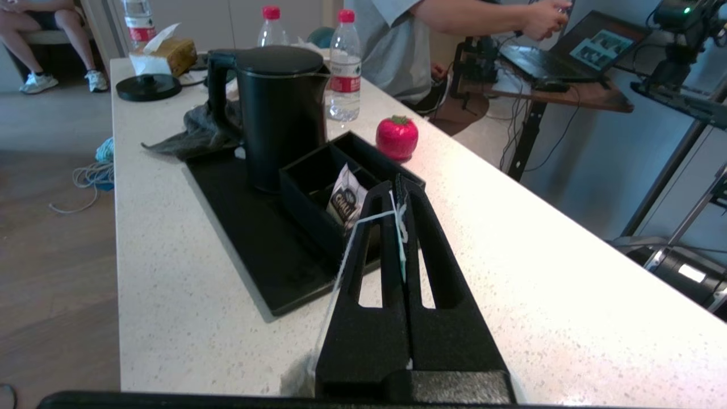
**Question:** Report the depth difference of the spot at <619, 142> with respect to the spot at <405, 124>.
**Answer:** Approximately 780 millimeters.

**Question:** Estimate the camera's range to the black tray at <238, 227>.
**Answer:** Approximately 498 millimeters.

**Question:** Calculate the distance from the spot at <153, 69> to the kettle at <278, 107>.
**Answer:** Approximately 599 millimeters.

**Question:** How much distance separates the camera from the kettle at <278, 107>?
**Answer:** Approximately 483 millimeters.

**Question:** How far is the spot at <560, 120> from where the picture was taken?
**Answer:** Approximately 1603 millimeters.

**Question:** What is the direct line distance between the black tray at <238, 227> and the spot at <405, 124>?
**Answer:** Approximately 326 millimeters.

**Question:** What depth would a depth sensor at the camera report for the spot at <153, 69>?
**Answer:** Approximately 881 millimeters.

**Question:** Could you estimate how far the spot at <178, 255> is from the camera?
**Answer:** Approximately 456 millimeters.

